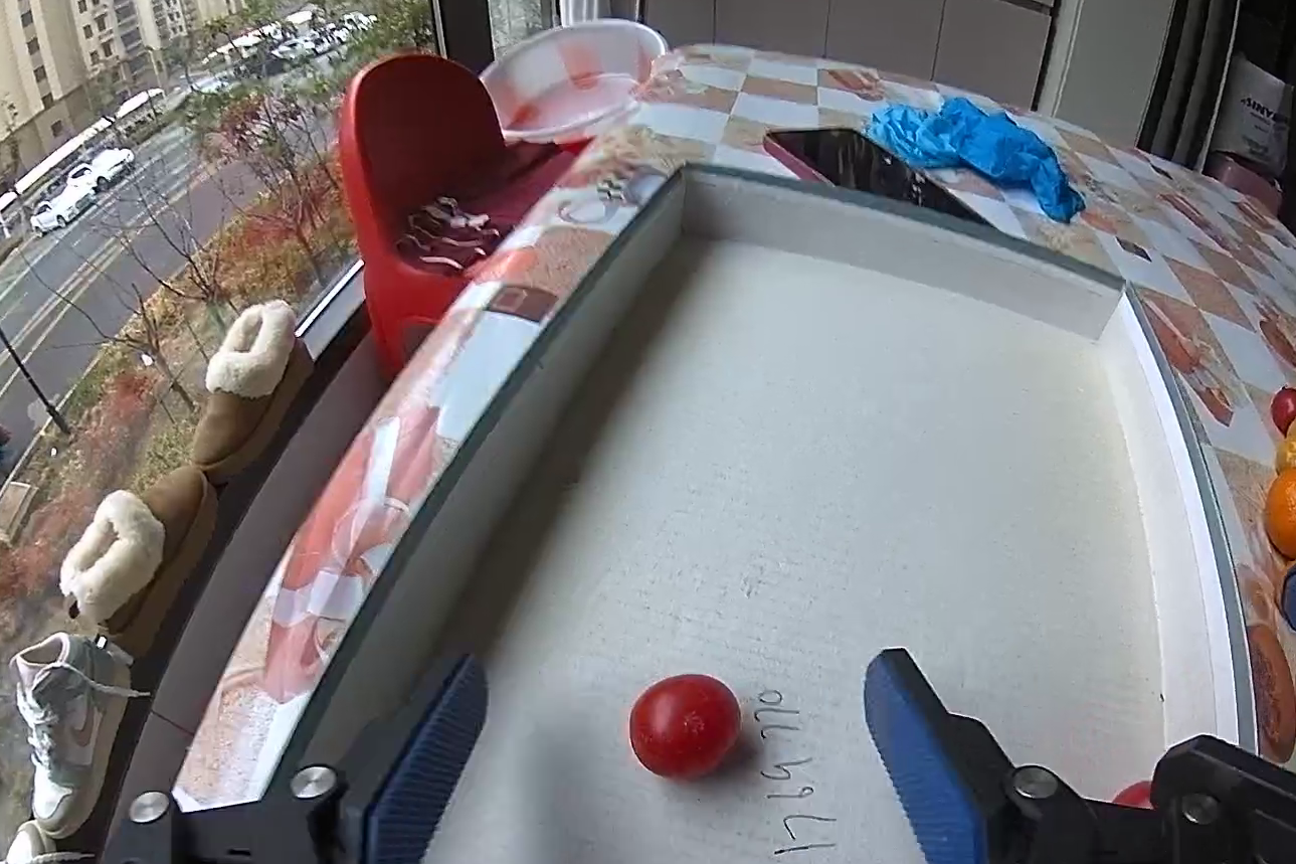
Q1. Adding atmospheric haze in post, where far objects fade toward gray, which of the phone or the red tomato @ 687,719 would fade more toward gray?
A1. the phone

Q2. If a depth image from this camera shows near things brighter, would the phone appear darker than the red tomato @ 687,719?
A2. yes

Q3. Counting pixel rows from the top of the image, which of the red tomato @ 687,719 or the phone has the lower row index?
A3. the phone

